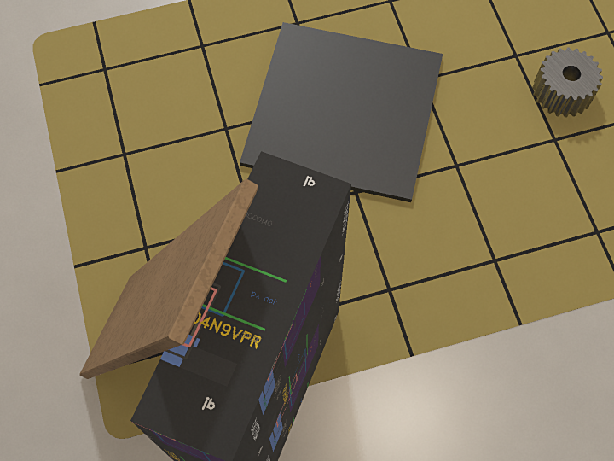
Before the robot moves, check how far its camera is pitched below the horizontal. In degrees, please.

67

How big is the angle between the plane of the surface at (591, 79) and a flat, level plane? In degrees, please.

0

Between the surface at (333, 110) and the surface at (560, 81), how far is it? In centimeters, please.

11.3

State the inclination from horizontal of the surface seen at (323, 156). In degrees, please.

0

